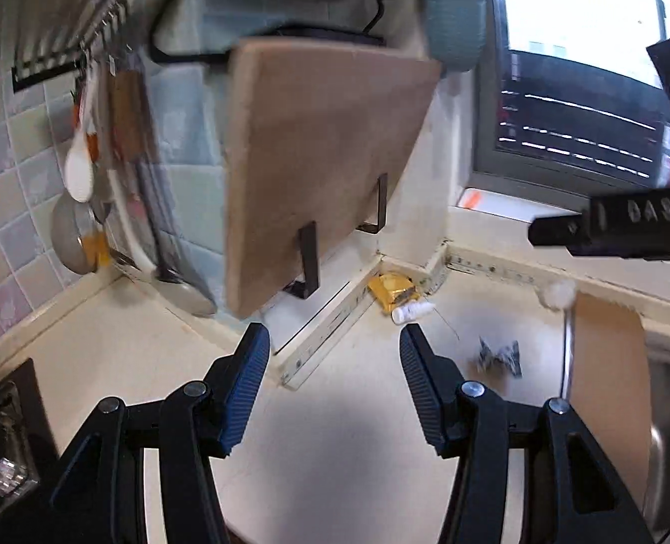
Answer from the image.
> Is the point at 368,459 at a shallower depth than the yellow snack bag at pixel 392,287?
Yes
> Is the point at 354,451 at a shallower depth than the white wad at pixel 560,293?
Yes
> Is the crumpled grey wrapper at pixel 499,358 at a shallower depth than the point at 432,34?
No
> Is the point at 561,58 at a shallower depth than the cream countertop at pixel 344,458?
No
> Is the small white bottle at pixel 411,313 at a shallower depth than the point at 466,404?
No
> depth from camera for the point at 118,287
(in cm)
58
